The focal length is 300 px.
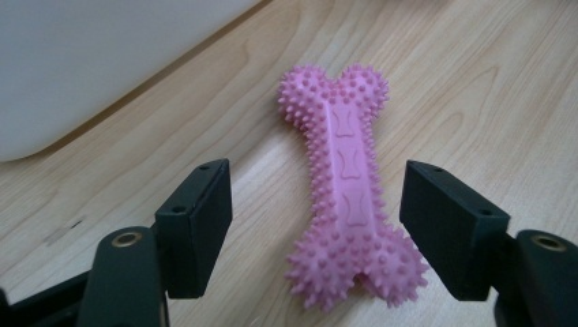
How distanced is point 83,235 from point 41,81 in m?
0.07

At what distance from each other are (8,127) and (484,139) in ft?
0.78

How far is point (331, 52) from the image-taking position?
7.50 inches

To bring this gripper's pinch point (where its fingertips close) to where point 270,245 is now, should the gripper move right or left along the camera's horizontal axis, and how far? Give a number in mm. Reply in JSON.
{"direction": "left", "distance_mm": 19}

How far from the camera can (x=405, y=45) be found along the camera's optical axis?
19.6 cm

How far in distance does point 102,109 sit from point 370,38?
16.7 cm

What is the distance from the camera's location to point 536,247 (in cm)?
6.1

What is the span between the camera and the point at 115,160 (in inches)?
6.12

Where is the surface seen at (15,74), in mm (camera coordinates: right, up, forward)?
(-104, 34, 112)

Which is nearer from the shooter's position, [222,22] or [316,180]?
[316,180]

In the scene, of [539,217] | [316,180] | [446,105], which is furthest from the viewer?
[446,105]

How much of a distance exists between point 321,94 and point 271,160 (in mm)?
43

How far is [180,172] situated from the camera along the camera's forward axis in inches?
6.09

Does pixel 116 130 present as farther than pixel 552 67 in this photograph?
No

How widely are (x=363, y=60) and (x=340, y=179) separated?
0.10m

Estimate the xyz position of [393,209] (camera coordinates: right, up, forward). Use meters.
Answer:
(0.054, -0.023, 0.153)

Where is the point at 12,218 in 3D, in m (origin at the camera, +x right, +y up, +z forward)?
(-0.133, -0.026, 0.141)

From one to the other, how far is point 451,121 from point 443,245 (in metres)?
0.12

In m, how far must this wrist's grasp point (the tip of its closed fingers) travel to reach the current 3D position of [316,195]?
0.02

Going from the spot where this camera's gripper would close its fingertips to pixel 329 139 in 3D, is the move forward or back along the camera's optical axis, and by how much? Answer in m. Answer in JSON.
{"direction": "forward", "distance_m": 0.022}

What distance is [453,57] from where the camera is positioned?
19.4cm

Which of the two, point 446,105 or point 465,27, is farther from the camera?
point 465,27

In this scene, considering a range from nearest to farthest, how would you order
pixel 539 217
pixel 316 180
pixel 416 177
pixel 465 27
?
pixel 416 177, pixel 316 180, pixel 539 217, pixel 465 27

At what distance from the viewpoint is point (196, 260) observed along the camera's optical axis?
7.0 cm

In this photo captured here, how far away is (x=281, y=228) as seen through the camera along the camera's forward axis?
14.6 cm

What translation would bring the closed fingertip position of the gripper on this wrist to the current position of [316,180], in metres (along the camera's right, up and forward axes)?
(0.003, 0.000, 0.020)

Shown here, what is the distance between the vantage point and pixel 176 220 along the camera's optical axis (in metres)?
0.07
